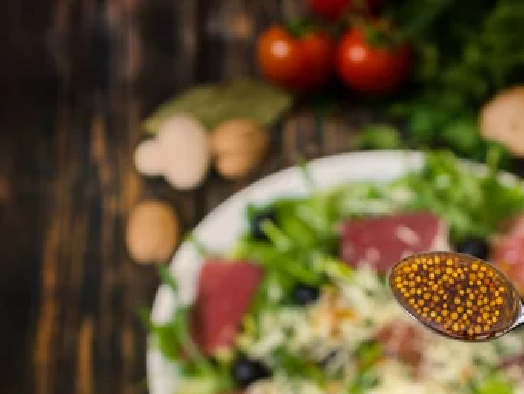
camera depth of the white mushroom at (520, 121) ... 76.4cm.
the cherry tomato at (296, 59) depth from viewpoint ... 75.5cm.
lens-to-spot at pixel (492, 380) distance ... 72.8cm.
